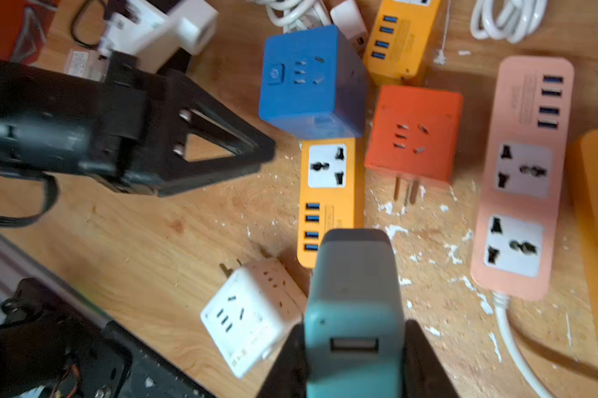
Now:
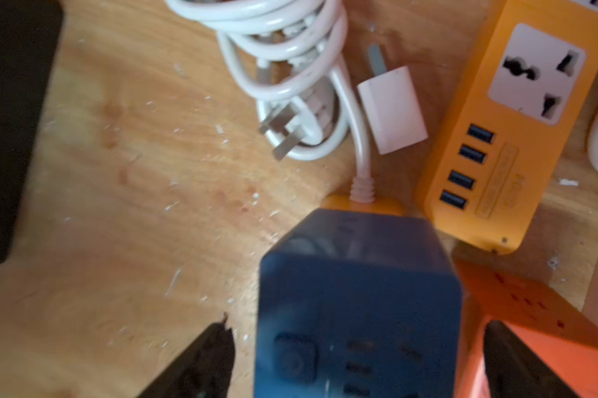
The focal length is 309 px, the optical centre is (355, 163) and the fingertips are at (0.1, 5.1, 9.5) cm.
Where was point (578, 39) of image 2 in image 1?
out of view
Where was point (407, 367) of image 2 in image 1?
[317, 66]
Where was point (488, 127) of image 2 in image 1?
[394, 15]
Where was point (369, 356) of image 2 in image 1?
[303, 67]
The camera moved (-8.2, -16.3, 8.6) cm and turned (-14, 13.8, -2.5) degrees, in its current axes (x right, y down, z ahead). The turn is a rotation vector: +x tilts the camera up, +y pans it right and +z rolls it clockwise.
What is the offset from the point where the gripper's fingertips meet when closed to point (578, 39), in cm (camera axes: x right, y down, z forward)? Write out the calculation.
Match in image 1: out of view, so can't triangulate
Depth by eye ≈ 13.8 cm
Right of the camera ≈ 10.0 cm
Down from the camera ≈ -5.1 cm
From the fingertips = (right, down, depth) - fingertips = (10.0, -5.1, 13.8) - (0.1, 5.1, 9.5) = (9.9, -10.2, 4.3) cm
Between the fingers? no
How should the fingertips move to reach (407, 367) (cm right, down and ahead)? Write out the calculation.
Match in image 1: (317, 66)
Lens distortion: small
Without the rotation = (317, 66) rotated by (14, -13.8, 2.5) degrees = (234, -40)
Disparity in y = -40 - 367 = -407 px
Pixels from centre = -40 - 163 = -203 px
Depth = (focal length · move down - pixels from centre · move ahead) / disparity = (309 · (-16.3) - (-203) · 8.6) / (-407) = (-5036.7 - (-1745.8)) / (-407) = -3290.9 / (-407) = 8.1 cm
Right of the camera ≈ 1.3 cm
Down from the camera ≈ 5.0 cm
From the fingertips = (right, down, depth) - fingertips = (1.3, 5.0, 8.1) - (0.1, 5.1, 9.5) = (1.2, -0.1, -1.4) cm
Between the fingers? yes
